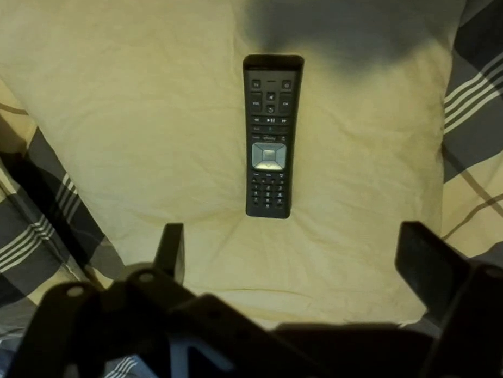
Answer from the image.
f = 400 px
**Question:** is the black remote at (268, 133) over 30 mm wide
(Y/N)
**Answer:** Y.

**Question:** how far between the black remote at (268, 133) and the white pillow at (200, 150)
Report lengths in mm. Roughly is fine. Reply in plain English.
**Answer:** Measured in 3D, the distance from the black remote at (268, 133) to the white pillow at (200, 150) is 83 mm.

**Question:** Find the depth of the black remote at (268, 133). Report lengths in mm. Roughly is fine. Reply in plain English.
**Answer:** The z-distance from the camera to the black remote at (268, 133) is 365 mm.

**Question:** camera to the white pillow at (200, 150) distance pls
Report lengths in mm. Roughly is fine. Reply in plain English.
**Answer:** The distance from the camera to the white pillow at (200, 150) comes out to 415 mm.

